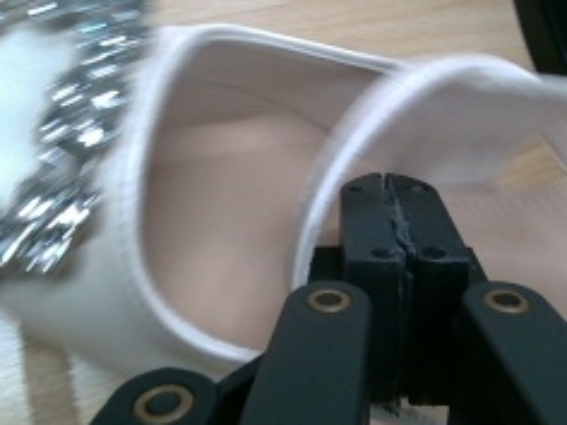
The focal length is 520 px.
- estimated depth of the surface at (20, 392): 12 centimetres
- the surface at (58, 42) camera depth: 14 centimetres
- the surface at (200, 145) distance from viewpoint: 14 centimetres
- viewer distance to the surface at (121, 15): 15 centimetres
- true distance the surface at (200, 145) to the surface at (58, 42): 4 centimetres
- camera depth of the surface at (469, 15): 18 centimetres
